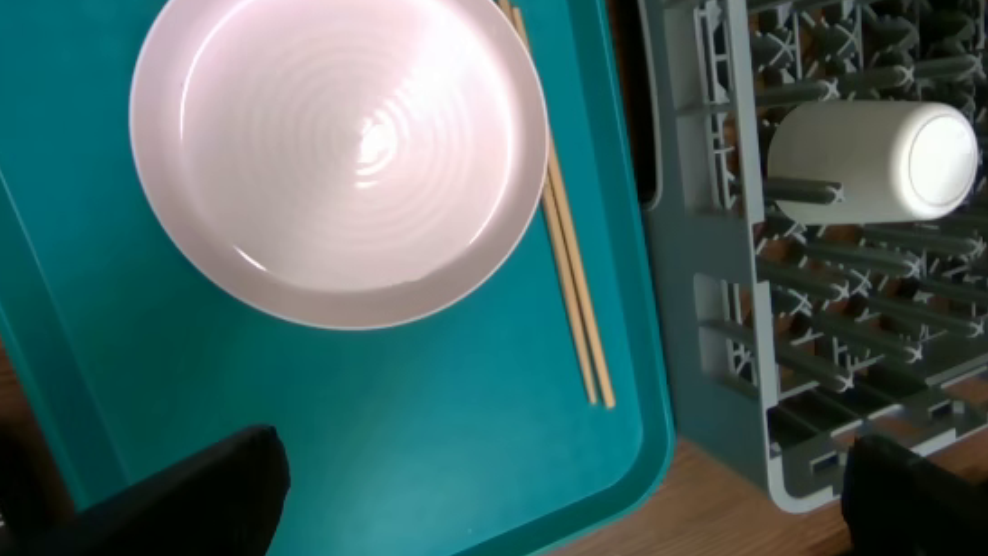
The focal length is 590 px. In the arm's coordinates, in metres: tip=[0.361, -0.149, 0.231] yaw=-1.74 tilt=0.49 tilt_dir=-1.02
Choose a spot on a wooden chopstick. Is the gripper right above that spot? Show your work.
Wooden chopstick: at (559, 217)
Where the gripper would land: (403, 254)
Gap right in the picture ≈ 0.087 m
Gap up in the picture ≈ 0.017 m
Picture right, in the arm's axes = (cos(yaw), sin(yaw)) = (cos(-1.74), sin(-1.74)) = (-0.168, -0.986)
Picture up, in the arm's axes = (-sin(yaw), cos(yaw)) = (0.986, -0.168)
Move = gap right · picture right + gap up · picture up = 0.087 · (-0.168, -0.986) + 0.017 · (0.986, -0.168) = (0.002, -0.089) m
Goal = tip + move = (0.361, -0.149) + (0.002, -0.089) = (0.363, -0.238) m
Length of the move = √(0.002² + (-0.089)²) = 0.089 m
Lined up (within 0.02 m)? 0.089 ≥ 0.02, so no
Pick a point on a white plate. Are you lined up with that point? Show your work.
White plate: at (338, 112)
Where the gripper would land: (403, 254)
Gap right in the picture ≈ -0.028 m
Gap up in the picture ≈ 0.071 m
Picture right, in the arm's axes = (cos(yaw), sin(yaw)) = (cos(-1.74), sin(-1.74)) = (-0.168, -0.986)
Picture up, in the arm's axes = (-sin(yaw), cos(yaw)) = (0.986, -0.168)
Move = gap right · picture right + gap up · picture up = -0.028 · (-0.168, -0.986) + 0.071 · (0.986, -0.168) = (0.075, 0.016) m
Goal = tip + move = (0.361, -0.149) + (0.075, 0.016) = (0.436, -0.133) m
Length of the move = √(0.075² + 0.016²) = 0.077 m
Lined up (within 0.02 m)? 0.077 ≥ 0.02, so no
